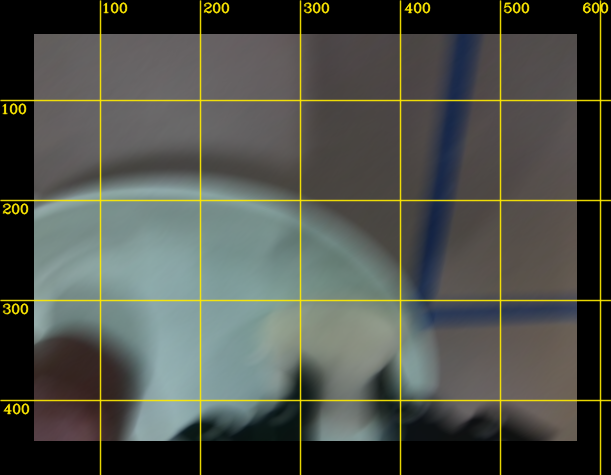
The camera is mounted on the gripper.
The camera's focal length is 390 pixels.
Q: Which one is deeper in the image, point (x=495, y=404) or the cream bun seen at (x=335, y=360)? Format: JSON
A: {"result": "point (x=495, y=404)"}
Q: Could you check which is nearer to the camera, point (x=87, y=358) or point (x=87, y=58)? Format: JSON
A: {"result": "point (x=87, y=58)"}
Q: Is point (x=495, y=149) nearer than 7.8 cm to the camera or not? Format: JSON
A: {"result": false}
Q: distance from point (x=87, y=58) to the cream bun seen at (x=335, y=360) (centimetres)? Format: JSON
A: {"result_cm": 13}
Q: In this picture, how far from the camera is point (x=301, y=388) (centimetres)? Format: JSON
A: {"result_cm": 13}
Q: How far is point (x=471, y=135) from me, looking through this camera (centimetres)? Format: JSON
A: {"result_cm": 15}
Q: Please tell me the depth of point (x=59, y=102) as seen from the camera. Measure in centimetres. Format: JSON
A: {"result_cm": 13}
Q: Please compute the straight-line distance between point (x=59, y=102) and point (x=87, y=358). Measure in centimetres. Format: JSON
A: {"result_cm": 9}
